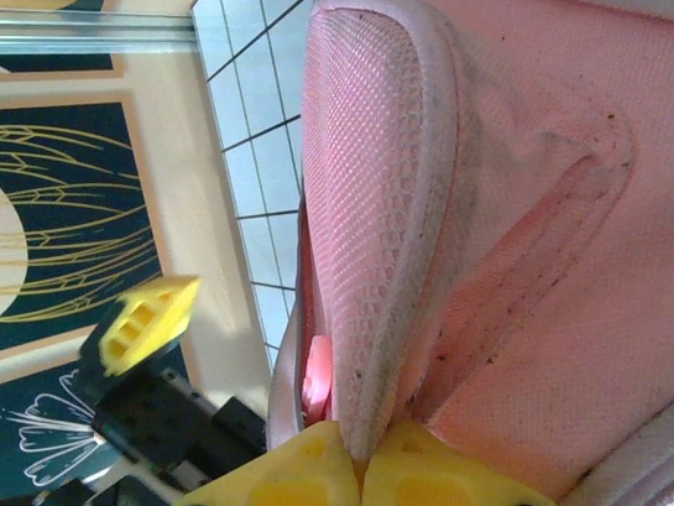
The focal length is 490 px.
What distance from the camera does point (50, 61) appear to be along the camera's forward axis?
2.210 feet

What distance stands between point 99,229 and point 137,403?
0.509 m

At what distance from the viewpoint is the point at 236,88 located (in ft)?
2.095

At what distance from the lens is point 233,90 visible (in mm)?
651

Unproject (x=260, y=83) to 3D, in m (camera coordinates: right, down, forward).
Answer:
(-0.090, -0.200, 0.585)

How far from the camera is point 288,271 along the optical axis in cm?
64.0

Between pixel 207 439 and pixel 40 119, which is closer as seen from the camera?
pixel 207 439

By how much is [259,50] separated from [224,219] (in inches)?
12.28

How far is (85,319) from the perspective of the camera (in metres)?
0.702

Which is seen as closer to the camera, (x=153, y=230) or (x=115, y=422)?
(x=115, y=422)

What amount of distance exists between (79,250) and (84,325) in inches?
4.27

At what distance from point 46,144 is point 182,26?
0.856ft

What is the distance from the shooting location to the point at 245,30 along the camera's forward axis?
583 millimetres

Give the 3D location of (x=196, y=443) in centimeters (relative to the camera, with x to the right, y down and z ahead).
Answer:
(-8.0, 10.8, 27.4)

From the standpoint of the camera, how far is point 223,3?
0.613 metres

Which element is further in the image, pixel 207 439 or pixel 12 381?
pixel 12 381

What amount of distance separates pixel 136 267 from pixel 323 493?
73.5 centimetres

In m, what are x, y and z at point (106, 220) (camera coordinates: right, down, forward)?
(-0.334, -0.046, 0.715)

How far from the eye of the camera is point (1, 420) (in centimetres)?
64.6

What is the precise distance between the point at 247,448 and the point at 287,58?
398mm

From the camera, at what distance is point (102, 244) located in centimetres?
71.3

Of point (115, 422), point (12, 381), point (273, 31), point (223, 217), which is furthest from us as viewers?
point (223, 217)

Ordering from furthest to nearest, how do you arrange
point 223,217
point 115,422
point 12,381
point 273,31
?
point 223,217
point 12,381
point 273,31
point 115,422
